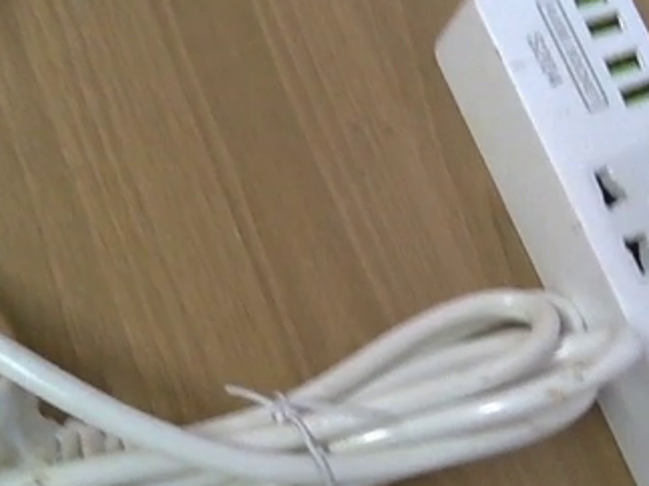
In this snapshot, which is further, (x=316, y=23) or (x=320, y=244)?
(x=316, y=23)

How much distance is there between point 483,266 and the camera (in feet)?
0.744

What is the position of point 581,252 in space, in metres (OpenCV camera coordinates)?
(0.068, 0.002, 0.205)

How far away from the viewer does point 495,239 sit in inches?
9.06

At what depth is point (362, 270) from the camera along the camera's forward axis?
0.719 feet

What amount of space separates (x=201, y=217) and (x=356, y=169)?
4.6cm

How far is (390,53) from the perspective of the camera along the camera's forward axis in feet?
0.793

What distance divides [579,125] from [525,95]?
1.7cm

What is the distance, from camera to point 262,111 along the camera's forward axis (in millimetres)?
228

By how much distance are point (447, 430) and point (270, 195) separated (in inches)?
3.16

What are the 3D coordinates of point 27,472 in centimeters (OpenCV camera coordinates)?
(-6.5, 5.1, 17.2)

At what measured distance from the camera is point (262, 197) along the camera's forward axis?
220 mm

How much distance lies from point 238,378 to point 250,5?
109 mm

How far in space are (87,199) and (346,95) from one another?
79mm

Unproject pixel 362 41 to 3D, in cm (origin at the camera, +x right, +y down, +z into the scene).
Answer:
(1.2, -5.9, 24.1)

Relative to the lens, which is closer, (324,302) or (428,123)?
(324,302)

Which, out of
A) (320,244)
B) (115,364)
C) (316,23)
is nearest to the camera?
(115,364)

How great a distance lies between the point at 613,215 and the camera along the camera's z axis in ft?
0.671

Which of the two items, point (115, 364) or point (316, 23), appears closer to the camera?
point (115, 364)

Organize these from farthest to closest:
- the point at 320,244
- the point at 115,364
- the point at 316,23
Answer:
the point at 316,23, the point at 320,244, the point at 115,364

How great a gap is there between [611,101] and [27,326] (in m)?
0.164

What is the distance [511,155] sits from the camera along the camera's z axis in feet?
0.729

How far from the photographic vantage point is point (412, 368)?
0.673 feet
